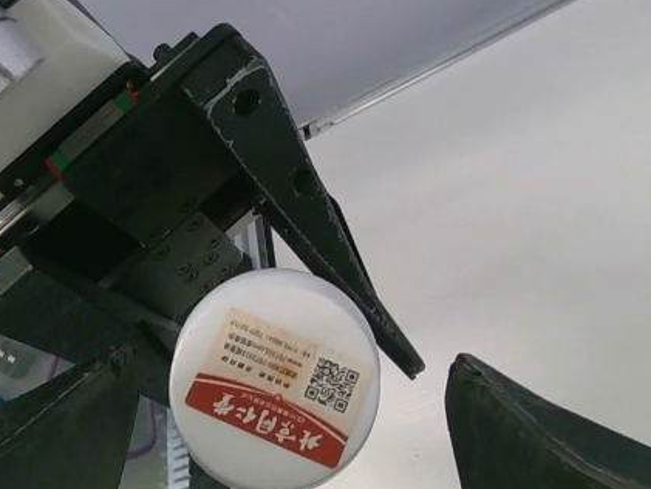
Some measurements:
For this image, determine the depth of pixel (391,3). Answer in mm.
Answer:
708 millimetres.
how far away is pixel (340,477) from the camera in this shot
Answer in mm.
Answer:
487 millimetres.
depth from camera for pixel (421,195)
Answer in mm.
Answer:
602 millimetres.
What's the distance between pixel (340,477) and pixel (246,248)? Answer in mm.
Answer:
278 millimetres.
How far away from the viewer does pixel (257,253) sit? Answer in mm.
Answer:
658 millimetres.
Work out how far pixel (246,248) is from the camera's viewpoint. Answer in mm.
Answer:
667 millimetres.
